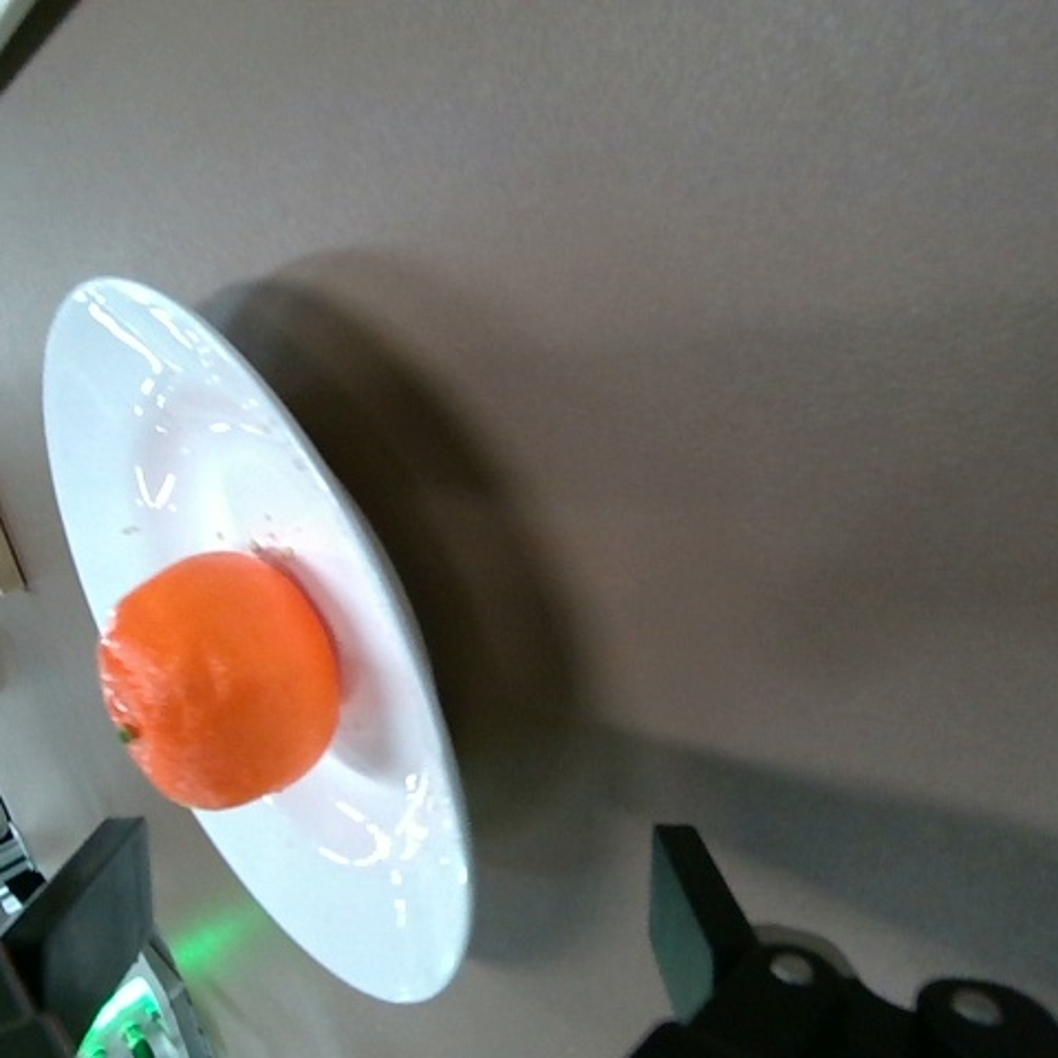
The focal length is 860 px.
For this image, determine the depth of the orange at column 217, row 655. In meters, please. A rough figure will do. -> 0.23 m
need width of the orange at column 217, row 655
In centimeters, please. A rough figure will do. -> 6 cm
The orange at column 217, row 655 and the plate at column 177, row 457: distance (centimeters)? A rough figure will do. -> 8 cm
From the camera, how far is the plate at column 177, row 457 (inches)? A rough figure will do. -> 11 in
